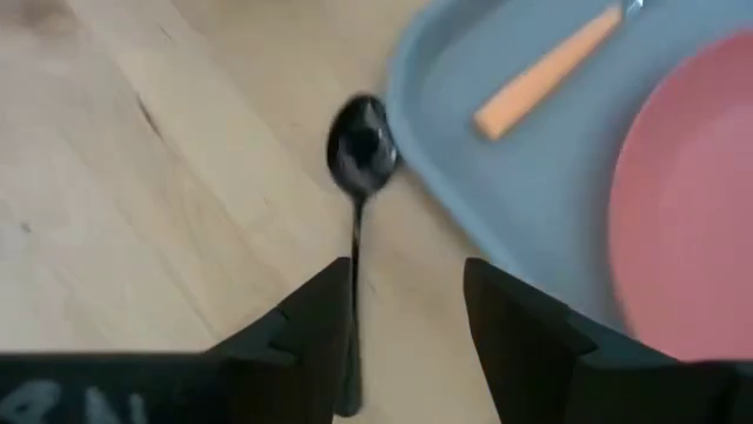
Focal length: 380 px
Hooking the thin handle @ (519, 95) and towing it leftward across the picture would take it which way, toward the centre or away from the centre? toward the centre
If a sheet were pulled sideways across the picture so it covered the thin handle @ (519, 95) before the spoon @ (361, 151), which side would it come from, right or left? right
